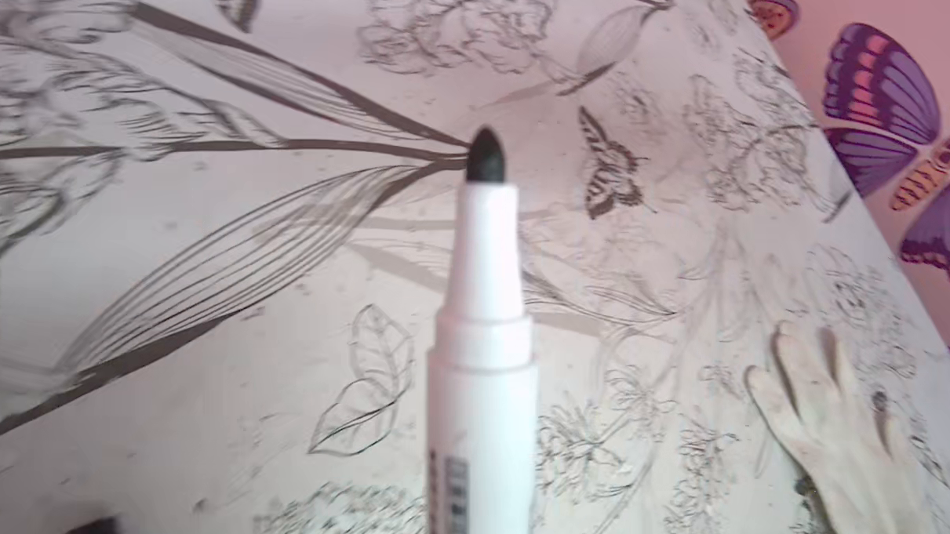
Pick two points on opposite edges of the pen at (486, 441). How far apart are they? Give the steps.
Physical size: about 1.3 cm
Edges: (427, 440), (537, 442)
Size in the image = sqrt((537 - 427)^2 + (442 - 440)^2) = 110 px
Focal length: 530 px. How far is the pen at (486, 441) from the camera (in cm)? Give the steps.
Depth = focal length * physical size / size in the image = 530 * 1.3 / 110 = 6.3 cm
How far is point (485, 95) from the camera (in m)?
0.340
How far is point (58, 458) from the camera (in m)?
0.173
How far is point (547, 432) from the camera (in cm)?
26.4
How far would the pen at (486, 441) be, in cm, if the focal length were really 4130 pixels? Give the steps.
Depth = focal length * physical size / size in the image = 4130 * 1.3 / 110 = 48.8 cm
